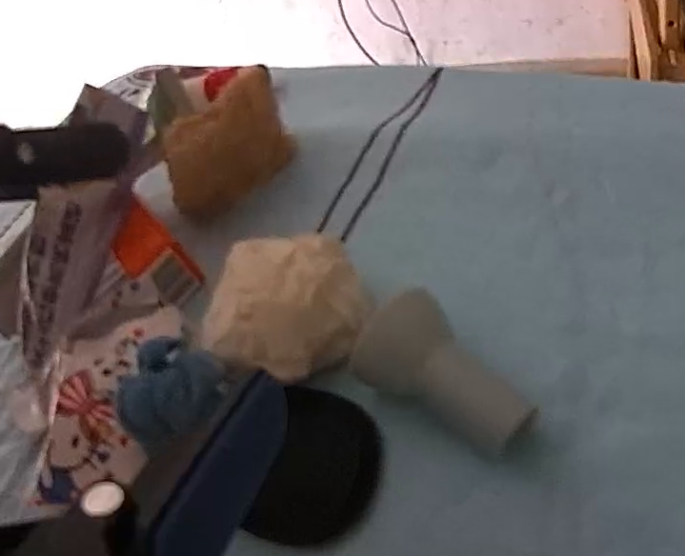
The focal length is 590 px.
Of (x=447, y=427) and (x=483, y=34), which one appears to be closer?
(x=447, y=427)

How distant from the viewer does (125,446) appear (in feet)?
0.535

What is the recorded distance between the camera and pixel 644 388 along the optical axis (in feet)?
0.487

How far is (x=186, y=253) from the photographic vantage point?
23.3 centimetres

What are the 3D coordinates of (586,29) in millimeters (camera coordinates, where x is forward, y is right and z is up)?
(1338, 615, 654)

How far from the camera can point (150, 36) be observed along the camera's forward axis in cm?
185.4

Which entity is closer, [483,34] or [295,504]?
[295,504]

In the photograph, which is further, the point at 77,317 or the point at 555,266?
the point at 77,317

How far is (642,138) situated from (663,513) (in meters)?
0.154

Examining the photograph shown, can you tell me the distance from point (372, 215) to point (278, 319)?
0.256 feet

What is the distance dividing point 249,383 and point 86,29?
2.281 metres

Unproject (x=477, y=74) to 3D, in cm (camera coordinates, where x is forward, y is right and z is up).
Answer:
(27.7, 6.5, 10.2)

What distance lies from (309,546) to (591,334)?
10.5cm

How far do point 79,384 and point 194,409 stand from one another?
0.060m

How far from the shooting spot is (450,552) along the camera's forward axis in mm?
140

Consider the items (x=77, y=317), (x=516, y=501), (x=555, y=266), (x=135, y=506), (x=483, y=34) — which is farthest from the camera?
(x=483, y=34)

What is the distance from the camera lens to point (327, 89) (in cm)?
31.0

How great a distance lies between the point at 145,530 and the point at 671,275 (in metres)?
0.168

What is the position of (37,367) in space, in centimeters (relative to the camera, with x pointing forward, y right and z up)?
(21.6, -12.8, -3.8)

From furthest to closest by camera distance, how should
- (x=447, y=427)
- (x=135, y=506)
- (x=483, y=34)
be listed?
(x=483, y=34) → (x=447, y=427) → (x=135, y=506)

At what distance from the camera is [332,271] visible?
185 millimetres

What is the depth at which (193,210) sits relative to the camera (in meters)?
0.262

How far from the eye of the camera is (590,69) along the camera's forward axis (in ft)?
4.633
